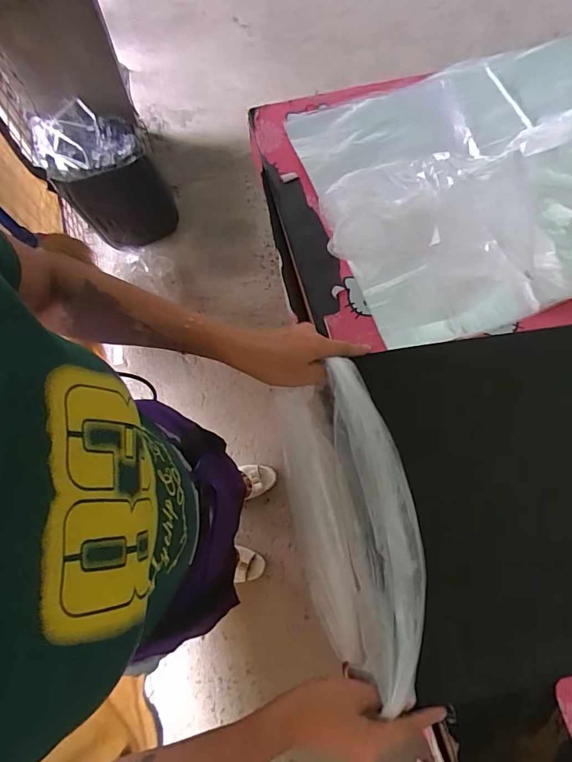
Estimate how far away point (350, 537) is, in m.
0.431
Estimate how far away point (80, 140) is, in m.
1.301
